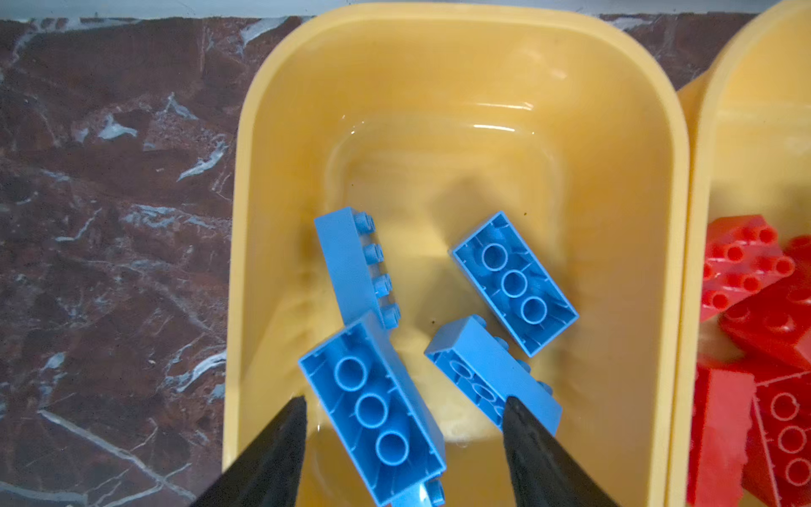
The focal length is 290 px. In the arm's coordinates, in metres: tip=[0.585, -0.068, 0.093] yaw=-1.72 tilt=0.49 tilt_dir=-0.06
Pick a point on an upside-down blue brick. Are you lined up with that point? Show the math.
Upside-down blue brick: at (373, 408)
Spot straight below the gripper: (403, 388)
Offset right in the picture ~ -0.013 m
Offset up in the picture ~ -0.007 m
Picture right, in the arm's axes = (cos(yaw), sin(yaw)) = (cos(-1.72), sin(-1.72)) = (-0.149, -0.989)
Picture up, in the arm's axes = (-sin(yaw), cos(yaw)) = (0.989, -0.149)
Move = offset right * picture right + offset up * picture up = -0.013 * (-0.149, -0.989) + (-0.007) * (0.989, -0.149) = (-0.005, 0.014) m
Target = tip + move = (0.585, -0.068) + (-0.005, 0.014) = (0.580, -0.054) m
Distance to move = sqrt((-0.005)**2 + 0.014**2) = 0.015 m
Lined up (within 0.02 m)? 0.015 < 0.02, so yes
